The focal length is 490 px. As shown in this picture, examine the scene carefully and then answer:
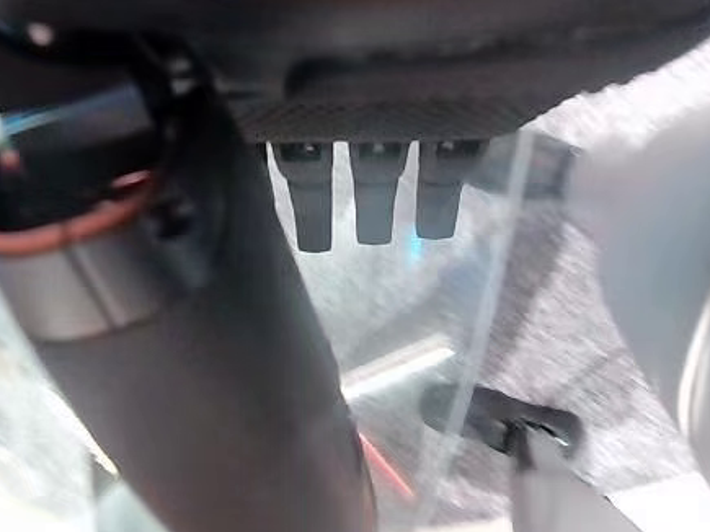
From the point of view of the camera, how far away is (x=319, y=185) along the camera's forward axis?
132 millimetres

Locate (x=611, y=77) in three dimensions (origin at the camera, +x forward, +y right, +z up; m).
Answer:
(0.063, 0.032, 0.023)

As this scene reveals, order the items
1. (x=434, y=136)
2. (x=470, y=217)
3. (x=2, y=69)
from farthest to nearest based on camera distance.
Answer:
1. (x=470, y=217)
2. (x=434, y=136)
3. (x=2, y=69)

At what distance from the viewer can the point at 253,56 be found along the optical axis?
63mm

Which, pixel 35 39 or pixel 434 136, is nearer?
pixel 35 39

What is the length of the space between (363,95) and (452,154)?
0.048m

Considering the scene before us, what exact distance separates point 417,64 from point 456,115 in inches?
0.58

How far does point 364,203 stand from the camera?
139mm

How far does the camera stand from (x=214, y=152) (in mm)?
64

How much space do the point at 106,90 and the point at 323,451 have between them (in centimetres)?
6.2

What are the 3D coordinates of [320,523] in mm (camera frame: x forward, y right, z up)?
(86, -6, -46)

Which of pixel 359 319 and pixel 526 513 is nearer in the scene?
pixel 526 513

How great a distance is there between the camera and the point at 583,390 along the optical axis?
610 millimetres

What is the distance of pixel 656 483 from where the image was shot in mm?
622

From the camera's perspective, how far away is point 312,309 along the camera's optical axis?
84mm

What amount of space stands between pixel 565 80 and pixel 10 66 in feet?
0.214

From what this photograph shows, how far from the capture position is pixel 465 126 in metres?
0.078

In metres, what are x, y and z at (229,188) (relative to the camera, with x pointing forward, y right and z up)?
(0.065, -0.017, 0.011)

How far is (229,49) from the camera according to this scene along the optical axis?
0.062 metres

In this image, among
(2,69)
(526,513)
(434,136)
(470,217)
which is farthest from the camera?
(470,217)

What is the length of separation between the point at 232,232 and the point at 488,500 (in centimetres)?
70.0
